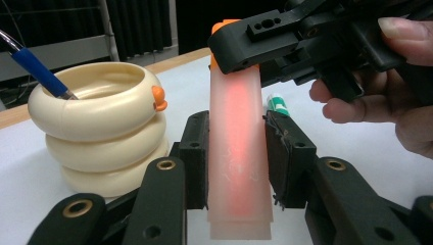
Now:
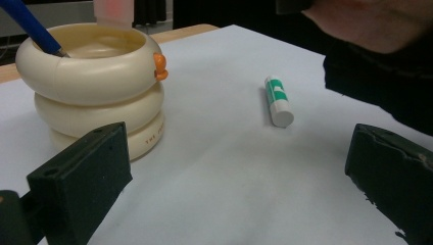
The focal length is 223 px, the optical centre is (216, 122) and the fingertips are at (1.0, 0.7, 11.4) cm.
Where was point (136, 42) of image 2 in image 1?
[137, 76]
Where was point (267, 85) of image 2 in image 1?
[269, 103]
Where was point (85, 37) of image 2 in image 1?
[90, 76]
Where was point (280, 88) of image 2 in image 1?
[282, 105]
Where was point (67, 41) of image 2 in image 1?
[74, 81]
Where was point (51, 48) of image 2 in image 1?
[59, 91]
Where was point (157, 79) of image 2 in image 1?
[157, 110]
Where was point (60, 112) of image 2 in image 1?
[68, 150]
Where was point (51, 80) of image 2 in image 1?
[59, 121]
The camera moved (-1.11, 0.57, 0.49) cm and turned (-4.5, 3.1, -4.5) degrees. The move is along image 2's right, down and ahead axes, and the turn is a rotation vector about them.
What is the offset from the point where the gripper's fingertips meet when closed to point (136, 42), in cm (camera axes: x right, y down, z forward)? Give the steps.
Same point in image 1: (137, 76)
Lens distortion: small
Without the rotation = (137, 76) rotated by (4.5, -3.1, 4.5) degrees = (126, 49)
Disparity in x = 126 - 136 = -10 px
Pixels from centre = 126 - 216 = -90 px
Depth = (focal length * move right - pixels from centre * move ahead) / disparity = (223 * (-1.11) - (-90) * 0.49) / (-10) = (-247.53 - (-44.1)) / (-10) = -203.43 / (-10) = 20.3 cm
Right of the camera = (x - centre x) * depth / focal length = (136 - 216) * 20.3 / 223 = -7.3 cm
Down from the camera = (y - centre y) * depth / focal length = (42 - 122) * 20.3 / 223 = -7.3 cm
Offset = (right, down, depth) - fingertips = (-7.3, -7.3, 20.3) - (1.0, 0.7, 11.4) = (-8.3, -8.0, 8.9) cm
Would the fingertips close on that exact spot? no
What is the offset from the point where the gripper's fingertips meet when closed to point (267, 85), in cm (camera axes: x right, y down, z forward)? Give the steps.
Same point in image 1: (269, 103)
Lens distortion: small
Without the rotation = (269, 103) rotated by (4.5, -3.1, 4.5) degrees = (259, 89)
Disparity in x = 259 - 267 = -8 px, too small to triangulate
Estimated depth ≈ 32.6 cm
Right of the camera = (x - centre x) * depth / focal length = (267 - 216) * 32.6 / 223 = 7.5 cm
Down from the camera = (y - centre y) * depth / focal length = (85 - 122) * 32.6 / 223 = -5.4 cm
Offset = (right, down, depth) - fingertips = (7.5, -5.4, 32.6) - (1.0, 0.7, 11.4) = (6.5, -6.1, 21.2) cm
Would the fingertips close on that exact spot? no
